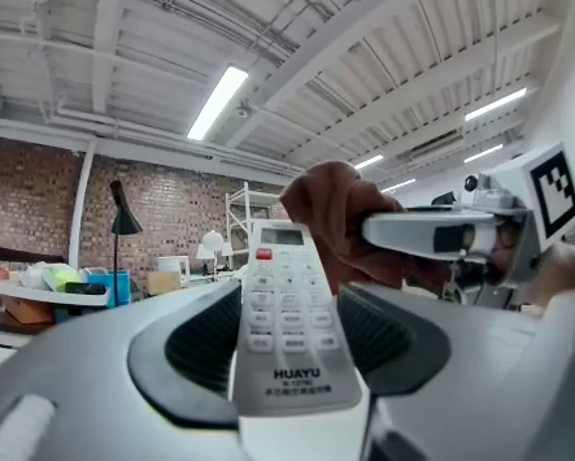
Prompt: Depth to the remote at column 282, row 313, please. Answer in m.
Response: 0.09 m

Prompt: Need depth of the spot at column 464, row 166 from the camera. Answer in m.
Response: 4.19 m

Prompt: Work out which of the spot at column 245, row 34 and the cloth at column 336, row 227 is closer to the camera.
Response: the cloth at column 336, row 227

Prompt: Measure how far the remote at column 282, row 313 and the cloth at column 336, row 227 are from each other. Answer in m.
Response: 0.08 m

